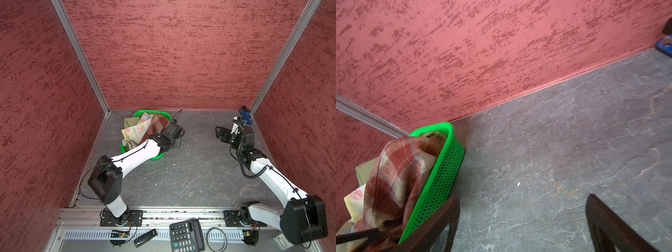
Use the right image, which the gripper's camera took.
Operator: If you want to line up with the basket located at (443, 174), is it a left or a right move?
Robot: Left
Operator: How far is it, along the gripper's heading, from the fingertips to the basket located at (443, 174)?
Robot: Roughly 22.5 centimeters
